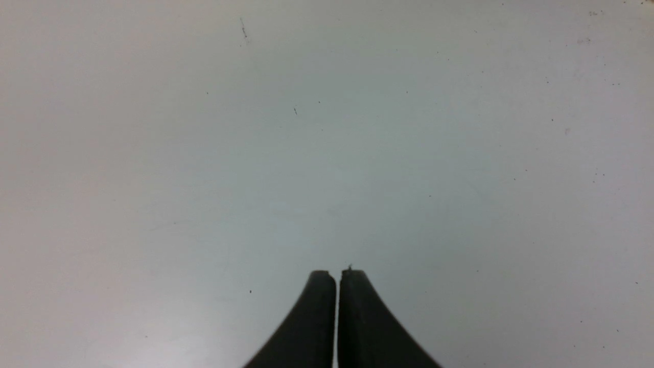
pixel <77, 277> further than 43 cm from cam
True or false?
false
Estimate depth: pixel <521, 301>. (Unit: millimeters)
~305 mm
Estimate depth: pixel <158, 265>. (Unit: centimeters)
~28.1 cm
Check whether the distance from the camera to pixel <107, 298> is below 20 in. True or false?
true
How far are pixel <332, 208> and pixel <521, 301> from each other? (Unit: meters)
~0.138 m
